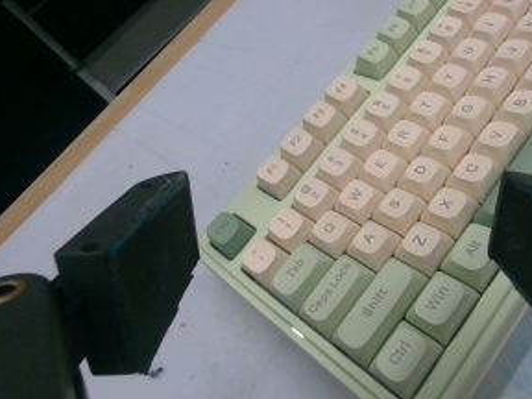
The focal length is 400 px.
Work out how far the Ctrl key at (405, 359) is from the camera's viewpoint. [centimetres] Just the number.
14

